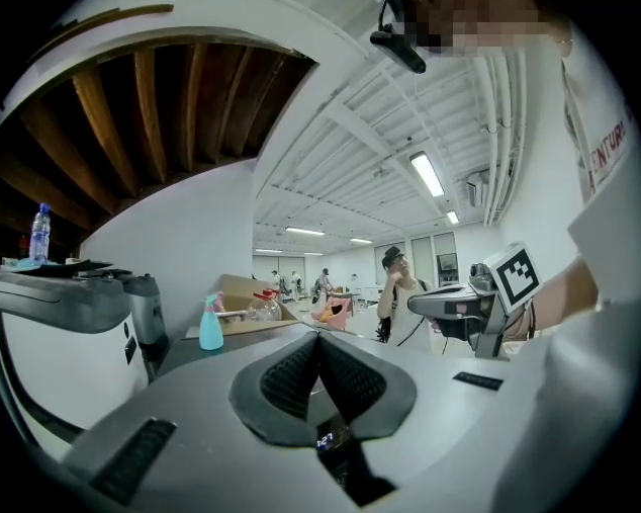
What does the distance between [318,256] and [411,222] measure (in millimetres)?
3360

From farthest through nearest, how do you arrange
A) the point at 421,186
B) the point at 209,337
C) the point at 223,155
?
the point at 421,186 → the point at 223,155 → the point at 209,337

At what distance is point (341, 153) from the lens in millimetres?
1809

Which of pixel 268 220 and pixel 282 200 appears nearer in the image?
pixel 282 200

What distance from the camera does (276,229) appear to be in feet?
14.471

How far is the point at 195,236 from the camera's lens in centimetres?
119.9

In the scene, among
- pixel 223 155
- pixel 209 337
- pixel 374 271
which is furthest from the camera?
pixel 374 271

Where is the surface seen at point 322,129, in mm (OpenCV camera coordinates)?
(19, -1413, 1403)

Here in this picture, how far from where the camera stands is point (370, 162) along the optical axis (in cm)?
196.0

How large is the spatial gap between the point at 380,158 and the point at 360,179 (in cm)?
56.0

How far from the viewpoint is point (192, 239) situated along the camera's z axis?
3.866ft

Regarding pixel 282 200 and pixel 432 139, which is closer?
pixel 432 139

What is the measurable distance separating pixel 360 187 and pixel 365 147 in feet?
3.183

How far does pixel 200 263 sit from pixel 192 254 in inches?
4.51

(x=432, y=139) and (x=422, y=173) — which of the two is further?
(x=422, y=173)

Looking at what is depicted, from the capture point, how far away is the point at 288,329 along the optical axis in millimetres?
666

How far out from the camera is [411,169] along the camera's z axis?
6.325ft

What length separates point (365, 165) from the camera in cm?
202.7

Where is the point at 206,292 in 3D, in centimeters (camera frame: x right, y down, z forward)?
(-108.5, 34.8, 123.8)

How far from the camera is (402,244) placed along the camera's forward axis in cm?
512.2

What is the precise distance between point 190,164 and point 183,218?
1.632 ft

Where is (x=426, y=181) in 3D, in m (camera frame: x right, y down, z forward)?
(1.451, -1.031, 1.735)

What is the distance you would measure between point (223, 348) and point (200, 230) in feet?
4.238
